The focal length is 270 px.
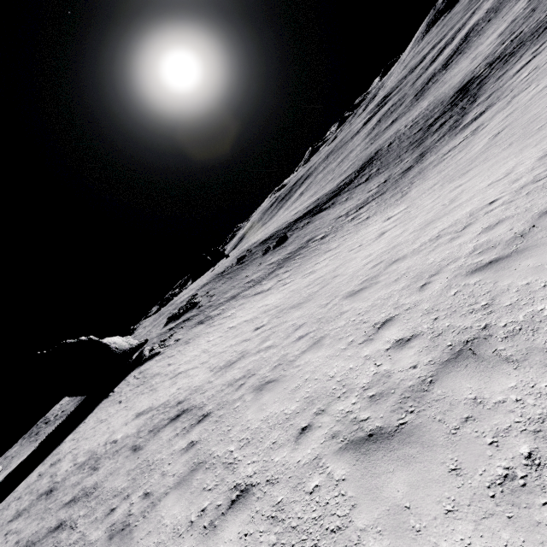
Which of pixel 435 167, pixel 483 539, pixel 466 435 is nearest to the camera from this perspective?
pixel 483 539

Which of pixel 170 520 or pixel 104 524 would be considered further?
pixel 104 524

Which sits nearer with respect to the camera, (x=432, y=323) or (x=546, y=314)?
(x=546, y=314)

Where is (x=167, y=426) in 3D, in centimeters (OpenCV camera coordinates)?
(-363, 527, 940)

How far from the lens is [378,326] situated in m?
6.14

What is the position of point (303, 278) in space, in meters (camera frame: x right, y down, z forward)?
(2.01, 0.31, 18.16)

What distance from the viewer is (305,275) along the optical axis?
1862 cm

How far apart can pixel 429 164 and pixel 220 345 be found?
72.4 feet

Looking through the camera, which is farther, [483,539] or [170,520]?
[170,520]

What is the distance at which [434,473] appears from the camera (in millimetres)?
2791

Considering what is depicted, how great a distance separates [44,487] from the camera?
39.6ft

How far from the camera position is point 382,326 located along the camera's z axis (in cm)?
598

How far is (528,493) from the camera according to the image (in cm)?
221

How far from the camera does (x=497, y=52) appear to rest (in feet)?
102

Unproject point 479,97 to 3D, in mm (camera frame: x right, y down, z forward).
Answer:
(19728, -16869, 26141)

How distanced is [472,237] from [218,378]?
31.1 feet

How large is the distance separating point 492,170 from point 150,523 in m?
15.4

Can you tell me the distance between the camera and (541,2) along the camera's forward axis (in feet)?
102

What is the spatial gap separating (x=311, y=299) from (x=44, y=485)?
14.8 meters

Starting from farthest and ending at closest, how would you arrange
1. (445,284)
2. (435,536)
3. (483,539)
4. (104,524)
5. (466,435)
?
(104,524), (445,284), (466,435), (435,536), (483,539)

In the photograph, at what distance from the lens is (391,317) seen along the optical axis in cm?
607

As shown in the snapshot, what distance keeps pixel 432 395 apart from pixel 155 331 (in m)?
34.7

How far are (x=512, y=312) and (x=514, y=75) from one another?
100 ft
